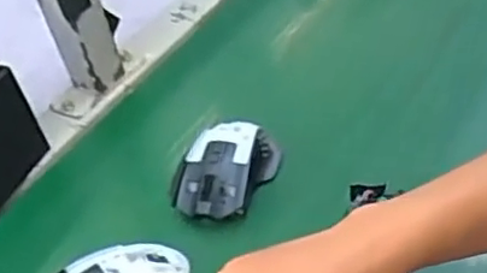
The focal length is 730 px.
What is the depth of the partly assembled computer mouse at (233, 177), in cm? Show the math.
Endpoints: (176, 172), (278, 171)
Real size ≈ 8.3 cm
Apparent size = √((278 - 176)² + (172 - 171)²) = 102 px
Depth = focal length · real size / apparent size = 730 · 8.3 / 102 = 59.4 cm
